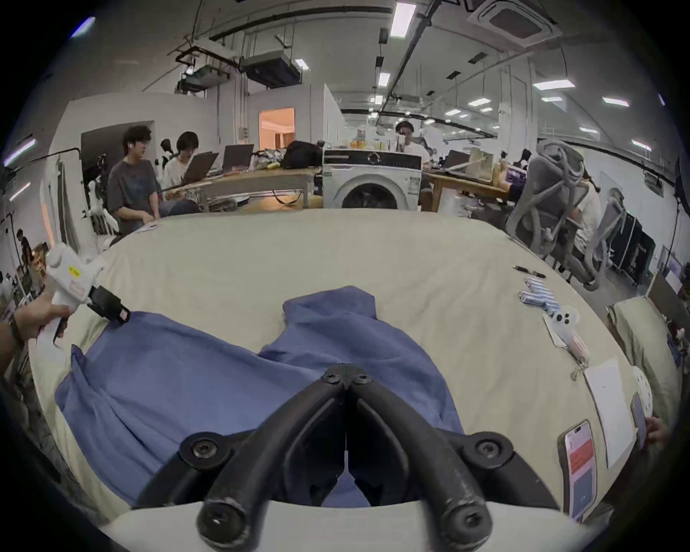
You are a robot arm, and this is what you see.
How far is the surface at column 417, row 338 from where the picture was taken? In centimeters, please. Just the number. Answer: 27.1
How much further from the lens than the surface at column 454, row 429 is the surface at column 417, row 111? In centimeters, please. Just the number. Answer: 539.1
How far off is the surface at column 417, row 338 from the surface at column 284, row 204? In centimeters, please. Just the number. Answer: 151.3
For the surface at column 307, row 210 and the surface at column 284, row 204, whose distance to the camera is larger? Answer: surface at column 284, row 204
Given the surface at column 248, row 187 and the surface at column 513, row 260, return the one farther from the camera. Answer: surface at column 248, row 187
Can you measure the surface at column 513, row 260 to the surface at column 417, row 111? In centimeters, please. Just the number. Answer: 806.3
